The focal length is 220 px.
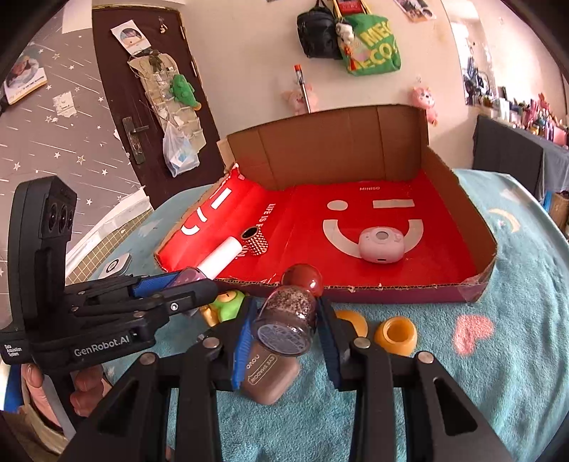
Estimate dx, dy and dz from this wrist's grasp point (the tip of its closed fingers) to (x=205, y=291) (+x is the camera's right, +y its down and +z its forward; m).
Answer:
(-0.058, -0.005, 0.017)

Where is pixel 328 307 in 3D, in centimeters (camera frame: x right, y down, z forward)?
(2.1, 3.0, 10.2)

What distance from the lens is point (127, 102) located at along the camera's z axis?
67.7 cm

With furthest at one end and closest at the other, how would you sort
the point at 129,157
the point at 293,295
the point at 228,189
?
1. the point at 129,157
2. the point at 228,189
3. the point at 293,295

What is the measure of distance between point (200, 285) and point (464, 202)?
24.9cm

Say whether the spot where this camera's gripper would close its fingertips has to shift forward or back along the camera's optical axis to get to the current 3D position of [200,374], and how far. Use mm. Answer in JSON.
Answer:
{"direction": "back", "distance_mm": 71}

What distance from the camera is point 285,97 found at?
3.753ft

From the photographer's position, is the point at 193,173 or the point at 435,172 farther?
the point at 193,173

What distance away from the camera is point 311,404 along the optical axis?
0.132m

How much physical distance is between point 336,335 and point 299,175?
0.357 meters

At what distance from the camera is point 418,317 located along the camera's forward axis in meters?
0.161

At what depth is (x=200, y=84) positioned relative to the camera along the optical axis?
1.144 meters

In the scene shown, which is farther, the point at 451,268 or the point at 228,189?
the point at 228,189

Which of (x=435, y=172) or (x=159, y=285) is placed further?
(x=435, y=172)

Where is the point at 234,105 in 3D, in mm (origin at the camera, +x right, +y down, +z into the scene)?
(-352, -977, 1246)

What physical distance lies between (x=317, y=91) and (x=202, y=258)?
4.188 ft

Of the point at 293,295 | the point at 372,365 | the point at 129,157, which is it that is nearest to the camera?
the point at 372,365

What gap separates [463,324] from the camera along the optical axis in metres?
0.136

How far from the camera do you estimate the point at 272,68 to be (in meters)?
1.015

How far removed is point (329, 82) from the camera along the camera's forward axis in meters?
1.012

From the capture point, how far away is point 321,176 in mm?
384

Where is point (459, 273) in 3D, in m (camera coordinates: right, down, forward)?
(0.171, 0.026, 0.162)

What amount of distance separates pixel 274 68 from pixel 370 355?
4.902ft

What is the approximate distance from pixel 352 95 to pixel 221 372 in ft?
4.668

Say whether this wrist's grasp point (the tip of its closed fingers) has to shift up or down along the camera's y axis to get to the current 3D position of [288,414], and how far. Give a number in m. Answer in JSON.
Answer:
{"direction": "down", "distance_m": 0.090}

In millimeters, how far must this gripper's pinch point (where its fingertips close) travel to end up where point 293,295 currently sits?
26

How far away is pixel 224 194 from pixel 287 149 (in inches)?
5.47
